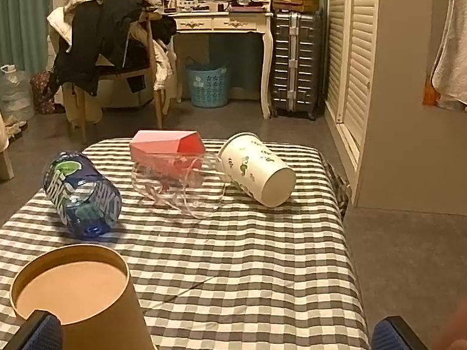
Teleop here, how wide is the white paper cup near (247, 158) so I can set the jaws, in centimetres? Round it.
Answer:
Probably around 6 centimetres.
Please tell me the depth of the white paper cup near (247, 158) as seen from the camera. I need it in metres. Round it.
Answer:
Depth: 0.43 metres.
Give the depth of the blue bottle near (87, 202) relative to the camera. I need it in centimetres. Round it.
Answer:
36 centimetres or so.
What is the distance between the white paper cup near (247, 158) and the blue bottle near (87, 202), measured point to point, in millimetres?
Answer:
roughly 189 millimetres
